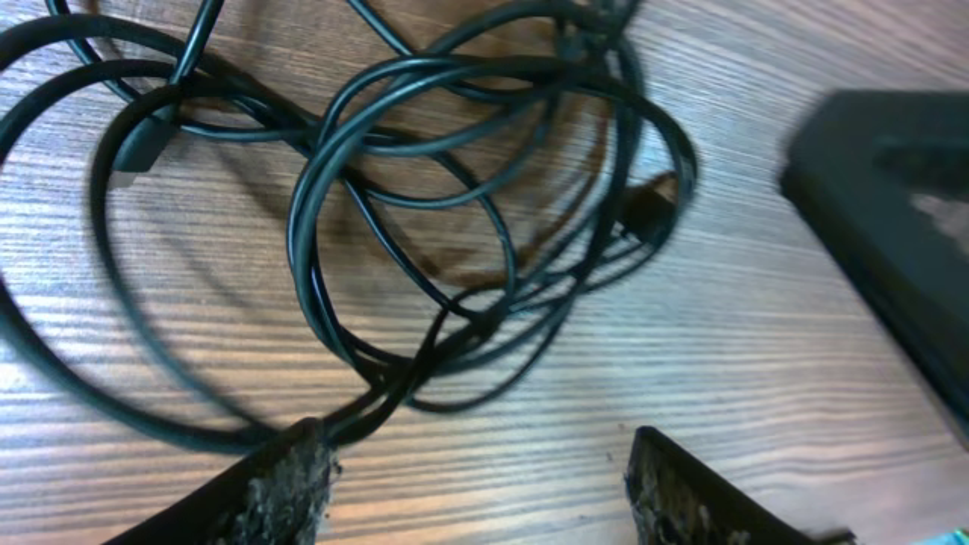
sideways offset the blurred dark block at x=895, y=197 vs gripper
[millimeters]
right by 71
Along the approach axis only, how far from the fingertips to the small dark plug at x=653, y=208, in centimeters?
10.2
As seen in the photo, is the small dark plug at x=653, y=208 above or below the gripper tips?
above
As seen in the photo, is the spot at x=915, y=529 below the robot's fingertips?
yes
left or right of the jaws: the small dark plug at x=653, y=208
right
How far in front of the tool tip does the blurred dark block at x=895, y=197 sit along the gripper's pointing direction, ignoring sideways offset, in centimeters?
1.0
